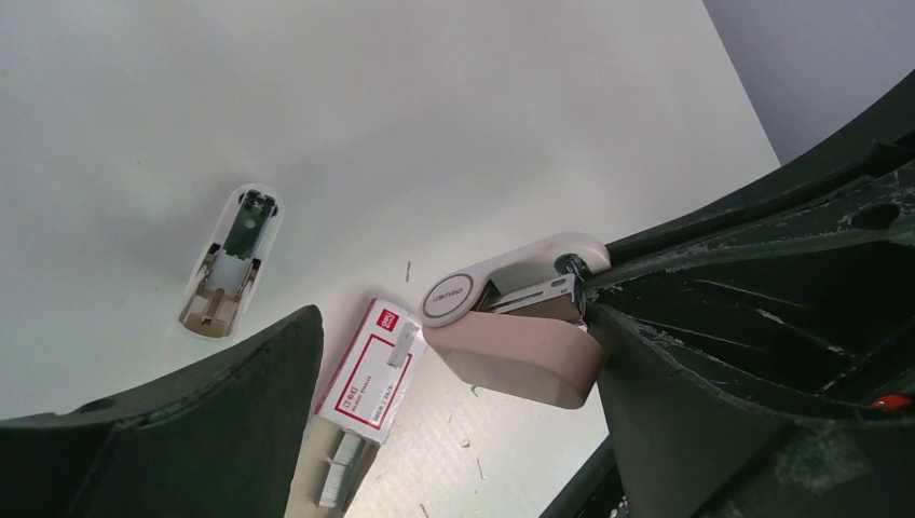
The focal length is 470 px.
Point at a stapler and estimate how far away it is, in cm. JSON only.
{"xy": [503, 308], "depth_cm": 14.9}
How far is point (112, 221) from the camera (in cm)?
21.1
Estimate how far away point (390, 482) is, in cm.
25.1
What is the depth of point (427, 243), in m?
0.289
